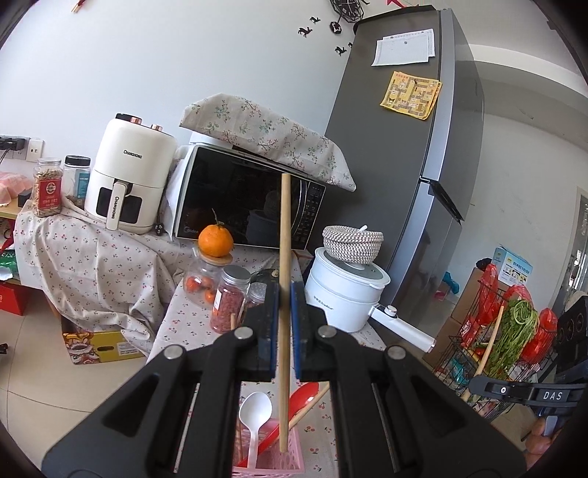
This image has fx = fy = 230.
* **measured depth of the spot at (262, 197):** 63.5 centimetres.
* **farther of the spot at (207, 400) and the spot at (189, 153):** The spot at (189, 153).
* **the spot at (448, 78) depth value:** 52.4 centimetres.
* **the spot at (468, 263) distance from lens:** 204.7 centimetres.
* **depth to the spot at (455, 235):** 100.4 centimetres.
